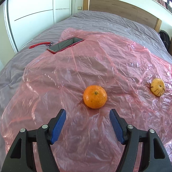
The pink plastic sheet located at <73, 68> and the orange located at <95, 96> sit about 9.1 centimeters from each other.
The red lanyard located at <33, 46> and the point at <26, 111> sit about 31.9 centimeters from each other.
The point at <49, 48> and the red phone located at <65, 45> sit about 7.1 centimeters from each other.
The point at <88, 148> and the point at <53, 128> sit about 7.5 centimeters from each other.
The point at <118, 112> and the point at <136, 63> sit about 17.5 centimeters from each other.
